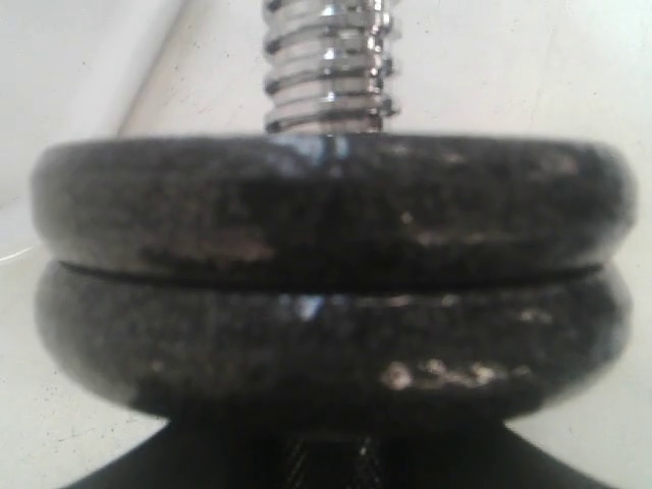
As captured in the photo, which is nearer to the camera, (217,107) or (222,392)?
(222,392)

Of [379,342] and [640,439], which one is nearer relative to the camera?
[379,342]

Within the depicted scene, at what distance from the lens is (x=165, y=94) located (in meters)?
0.175

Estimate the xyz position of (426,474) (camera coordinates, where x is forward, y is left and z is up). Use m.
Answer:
(0.068, -0.014, -0.034)

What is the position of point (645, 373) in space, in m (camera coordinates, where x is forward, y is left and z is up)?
(0.180, -0.114, -0.054)

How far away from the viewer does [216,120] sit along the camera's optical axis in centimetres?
17.5

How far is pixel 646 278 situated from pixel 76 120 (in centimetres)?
21.5

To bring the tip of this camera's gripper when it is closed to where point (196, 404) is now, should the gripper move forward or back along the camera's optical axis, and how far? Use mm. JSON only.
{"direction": "back", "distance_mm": 55}

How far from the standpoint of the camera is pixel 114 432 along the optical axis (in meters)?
0.163

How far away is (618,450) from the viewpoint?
17.3 centimetres

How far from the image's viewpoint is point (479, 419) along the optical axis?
0.074 meters

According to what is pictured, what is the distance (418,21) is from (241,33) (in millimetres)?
71

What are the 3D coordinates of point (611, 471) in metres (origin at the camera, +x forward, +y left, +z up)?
(0.172, -0.098, -0.085)

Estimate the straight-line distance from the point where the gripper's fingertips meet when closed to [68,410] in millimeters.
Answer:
99

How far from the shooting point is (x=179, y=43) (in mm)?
180

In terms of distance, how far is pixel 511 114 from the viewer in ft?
0.643

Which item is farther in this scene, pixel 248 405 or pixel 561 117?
pixel 561 117

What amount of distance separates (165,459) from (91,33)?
0.556ft

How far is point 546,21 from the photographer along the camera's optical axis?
207mm

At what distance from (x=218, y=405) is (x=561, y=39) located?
203 millimetres

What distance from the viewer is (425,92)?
0.195m

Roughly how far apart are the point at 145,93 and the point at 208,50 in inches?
1.06

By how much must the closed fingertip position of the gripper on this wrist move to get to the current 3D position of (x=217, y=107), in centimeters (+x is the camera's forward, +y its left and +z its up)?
(5.6, 3.9, 7.2)

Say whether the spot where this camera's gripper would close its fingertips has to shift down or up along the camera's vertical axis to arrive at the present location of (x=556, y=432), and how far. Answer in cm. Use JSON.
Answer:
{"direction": "down", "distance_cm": 4.0}

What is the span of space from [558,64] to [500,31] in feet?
0.087
